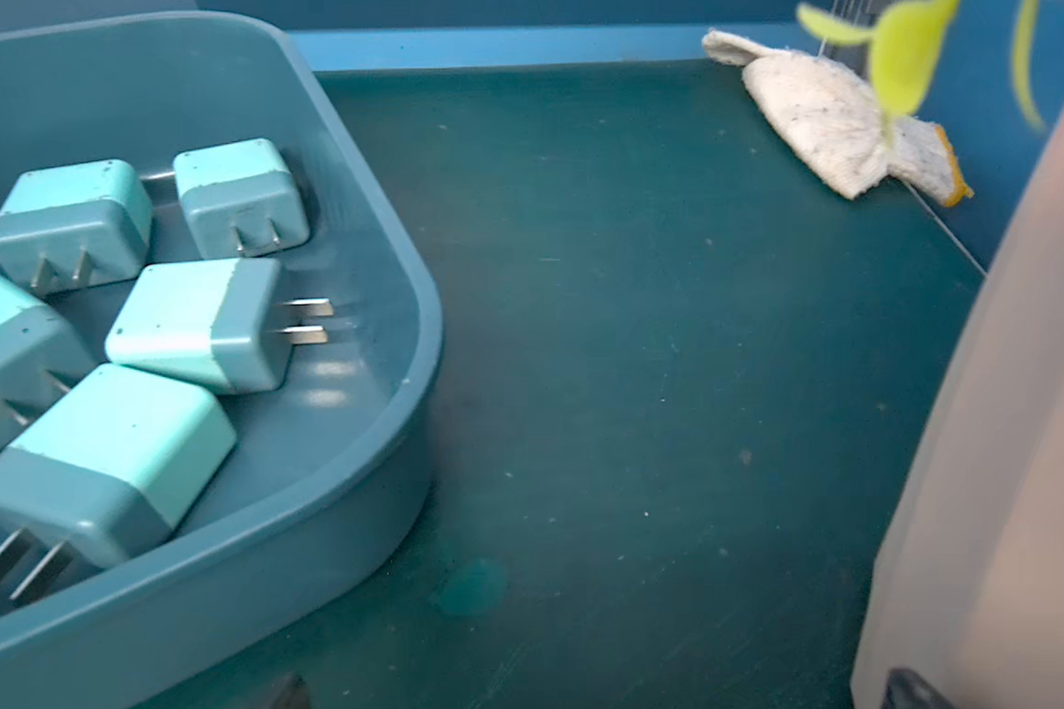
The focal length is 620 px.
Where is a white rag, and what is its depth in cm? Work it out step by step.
Position in the image: (816, 101)
Endpoints: (703, 40), (955, 203)
Apparent size = √((955 − 703)² + (203 − 40)²) = 300 px
Actual size ≈ 18.1 cm
Depth = focal length × actual size ÷ apparent size = 620 × 18.1 ÷ 300 = 37.4 cm
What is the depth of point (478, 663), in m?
0.164
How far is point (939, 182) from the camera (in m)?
0.335
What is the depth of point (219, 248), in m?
0.253
